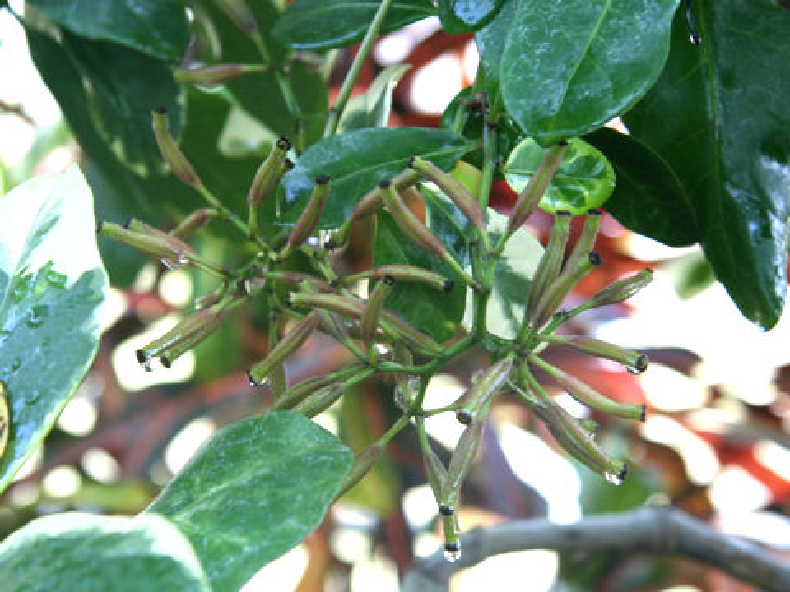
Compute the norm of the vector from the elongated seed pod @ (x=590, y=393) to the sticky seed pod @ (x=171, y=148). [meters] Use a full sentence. A string stretched from the elongated seed pod @ (x=590, y=393) to the sticky seed pod @ (x=171, y=148) would measure 0.109 m.
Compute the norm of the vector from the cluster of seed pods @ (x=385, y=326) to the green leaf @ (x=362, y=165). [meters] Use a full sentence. A string stretched from the cluster of seed pods @ (x=385, y=326) to the green leaf @ (x=362, y=165) would measure 0.039 m.
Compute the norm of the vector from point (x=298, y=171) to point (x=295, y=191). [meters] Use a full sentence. A string stretched from point (x=298, y=171) to point (x=295, y=191) would measure 0.005 m.
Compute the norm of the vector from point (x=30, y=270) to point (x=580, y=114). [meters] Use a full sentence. A string stretched from point (x=30, y=270) to point (x=580, y=114) would measure 0.115 m.
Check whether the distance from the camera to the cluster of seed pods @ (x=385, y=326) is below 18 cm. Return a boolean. False
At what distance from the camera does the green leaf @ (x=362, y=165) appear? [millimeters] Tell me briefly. The green leaf @ (x=362, y=165) sits 350 mm from the camera.
